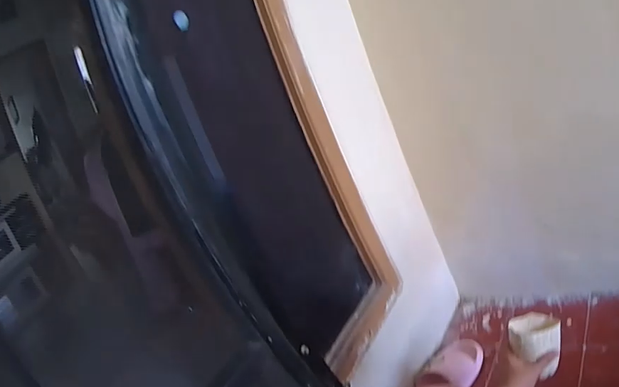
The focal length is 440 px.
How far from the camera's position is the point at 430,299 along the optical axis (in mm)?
1004

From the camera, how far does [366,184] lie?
87.7cm

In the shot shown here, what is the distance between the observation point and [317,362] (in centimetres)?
66.3

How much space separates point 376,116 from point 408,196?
19.8 cm

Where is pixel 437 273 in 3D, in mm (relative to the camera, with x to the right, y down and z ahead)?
(308, 202, 1044)

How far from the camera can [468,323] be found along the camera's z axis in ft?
3.361

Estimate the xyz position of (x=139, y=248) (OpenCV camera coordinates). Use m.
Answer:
(-0.598, 0.200, 1.425)

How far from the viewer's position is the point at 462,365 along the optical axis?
0.864 m

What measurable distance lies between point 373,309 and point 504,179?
0.381m

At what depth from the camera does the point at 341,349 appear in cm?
76.5

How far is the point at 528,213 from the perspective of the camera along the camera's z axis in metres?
0.855

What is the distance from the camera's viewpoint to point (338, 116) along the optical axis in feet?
2.808

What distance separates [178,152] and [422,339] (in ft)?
2.329

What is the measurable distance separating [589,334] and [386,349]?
0.451 meters

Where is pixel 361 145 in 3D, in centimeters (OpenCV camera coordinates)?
(10.5, -9.5, 87.2)

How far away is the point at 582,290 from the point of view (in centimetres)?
89.2
